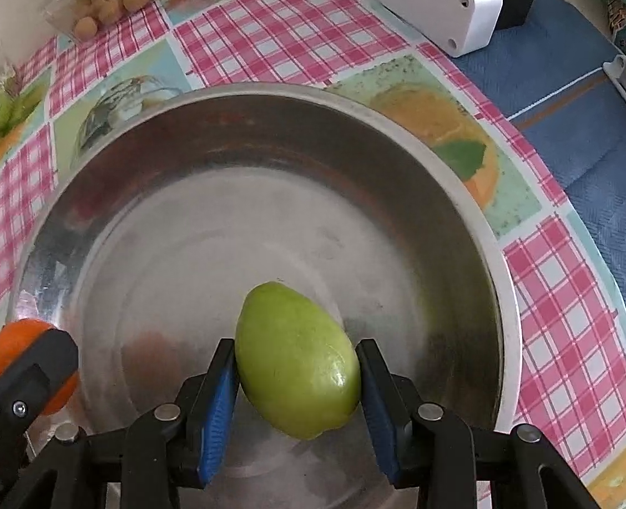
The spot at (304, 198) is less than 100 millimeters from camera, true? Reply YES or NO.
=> NO
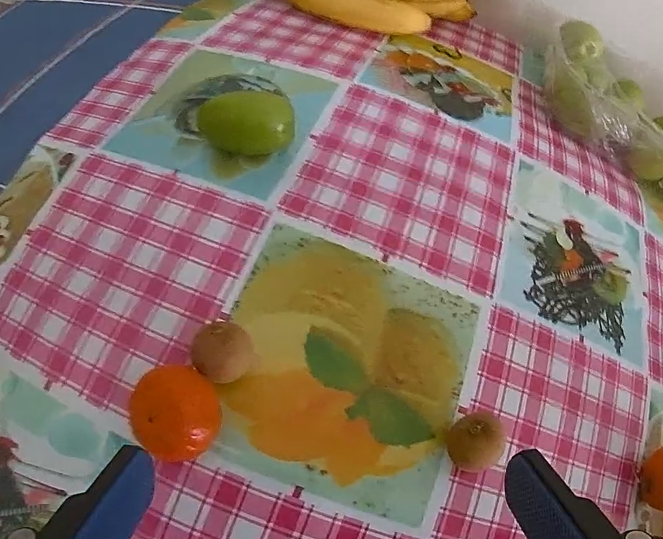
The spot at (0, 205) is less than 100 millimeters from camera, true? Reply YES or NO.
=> NO
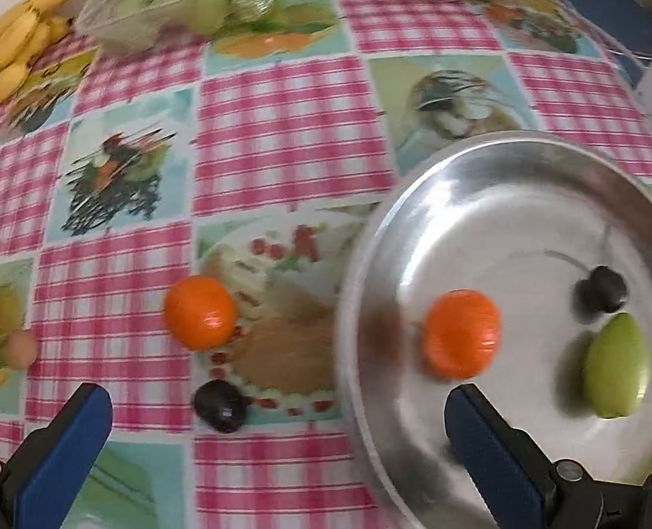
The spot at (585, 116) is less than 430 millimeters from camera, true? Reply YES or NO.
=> YES
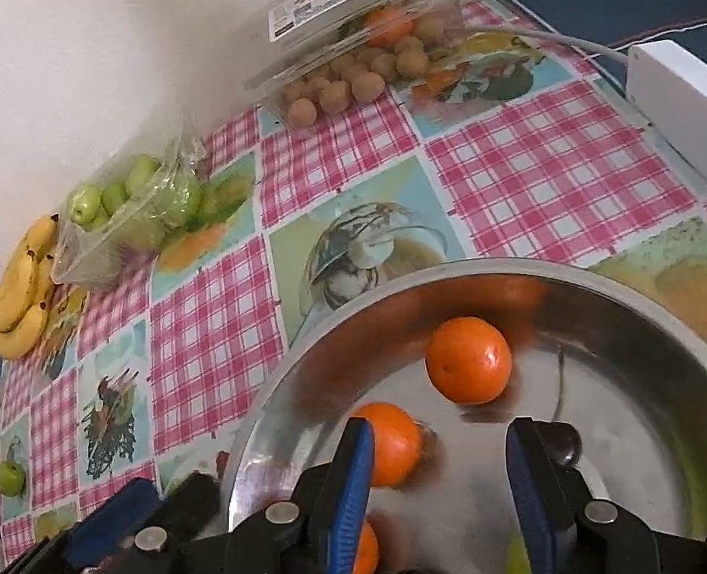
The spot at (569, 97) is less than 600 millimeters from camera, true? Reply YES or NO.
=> YES
